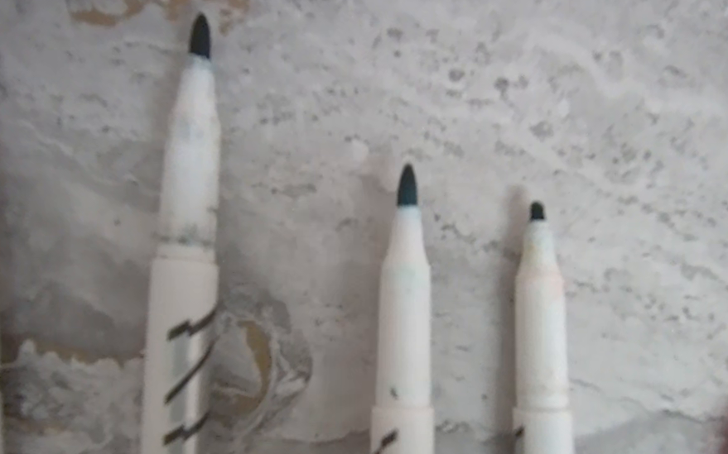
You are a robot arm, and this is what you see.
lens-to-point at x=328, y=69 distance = 10.0 cm
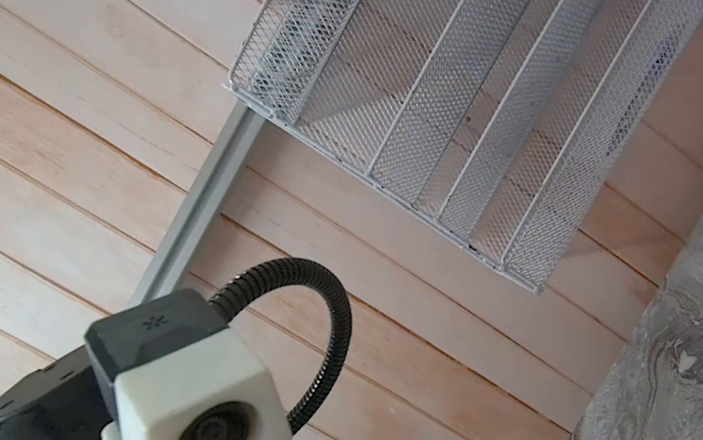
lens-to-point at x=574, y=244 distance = 62.8 cm
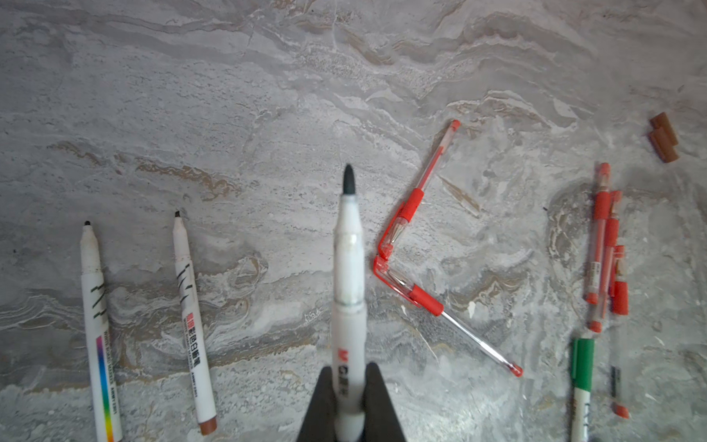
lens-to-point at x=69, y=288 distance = 16.0 cm
